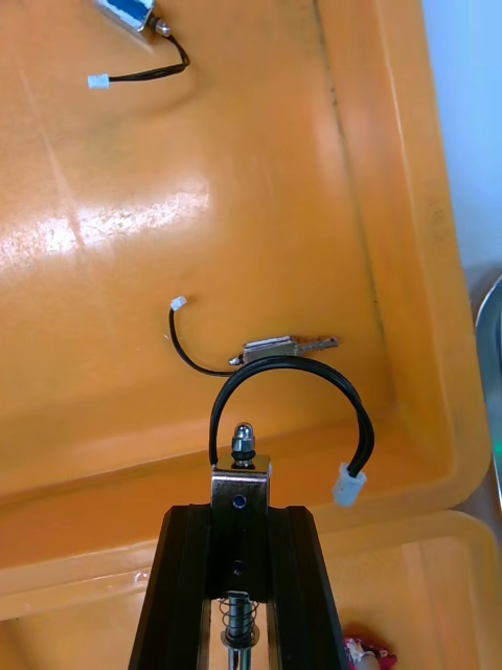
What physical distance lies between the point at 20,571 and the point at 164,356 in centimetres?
13.2

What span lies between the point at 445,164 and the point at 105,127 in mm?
168

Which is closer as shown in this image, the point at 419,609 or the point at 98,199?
the point at 98,199

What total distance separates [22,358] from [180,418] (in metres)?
0.103

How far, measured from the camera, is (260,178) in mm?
220

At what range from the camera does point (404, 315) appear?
0.197 meters

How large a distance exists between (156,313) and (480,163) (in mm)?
195

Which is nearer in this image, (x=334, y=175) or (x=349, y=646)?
(x=334, y=175)

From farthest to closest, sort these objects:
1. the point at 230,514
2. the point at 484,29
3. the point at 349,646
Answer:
1. the point at 349,646
2. the point at 484,29
3. the point at 230,514

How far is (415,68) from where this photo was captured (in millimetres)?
147

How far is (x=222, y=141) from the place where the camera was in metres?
0.217

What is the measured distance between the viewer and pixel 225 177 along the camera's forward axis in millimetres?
221

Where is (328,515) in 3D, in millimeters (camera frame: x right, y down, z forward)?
(41, 89, 191)

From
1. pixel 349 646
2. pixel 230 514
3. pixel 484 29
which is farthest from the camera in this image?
pixel 349 646

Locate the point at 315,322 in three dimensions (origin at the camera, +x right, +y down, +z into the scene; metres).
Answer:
(0.043, -0.001, 0.237)

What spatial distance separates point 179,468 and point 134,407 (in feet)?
0.153

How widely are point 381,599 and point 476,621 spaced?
89mm

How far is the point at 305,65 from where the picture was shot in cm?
20.7

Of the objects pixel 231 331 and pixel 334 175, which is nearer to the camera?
pixel 334 175

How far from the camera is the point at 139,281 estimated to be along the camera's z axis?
9.26 inches

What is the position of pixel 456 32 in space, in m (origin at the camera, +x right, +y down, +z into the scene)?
(0.108, -0.146, 0.203)

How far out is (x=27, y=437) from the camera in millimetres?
261

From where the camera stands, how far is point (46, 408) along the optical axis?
0.256m
